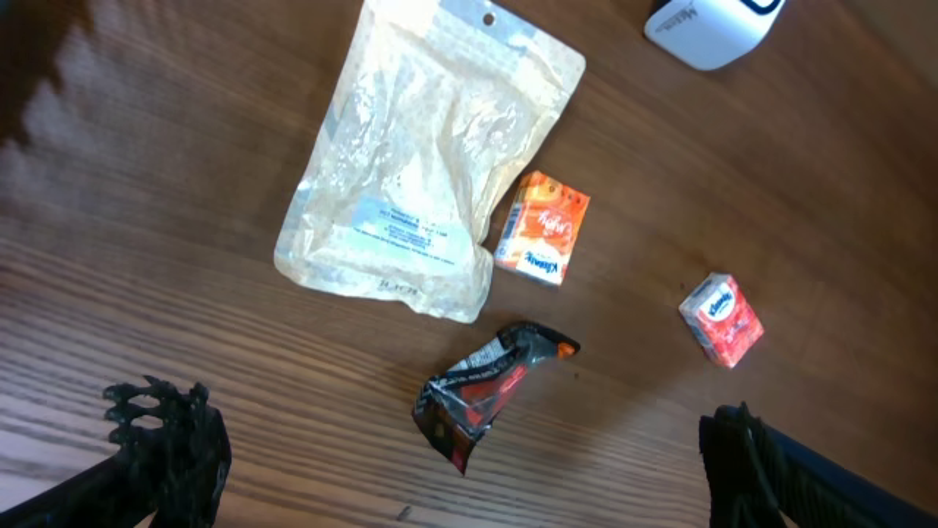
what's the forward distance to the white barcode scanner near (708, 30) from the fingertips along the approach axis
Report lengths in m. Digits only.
0.363
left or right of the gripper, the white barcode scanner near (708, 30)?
right
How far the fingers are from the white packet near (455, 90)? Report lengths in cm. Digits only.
27.3
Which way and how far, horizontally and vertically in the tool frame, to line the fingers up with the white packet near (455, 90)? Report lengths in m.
left by 0.011 / up by 0.037
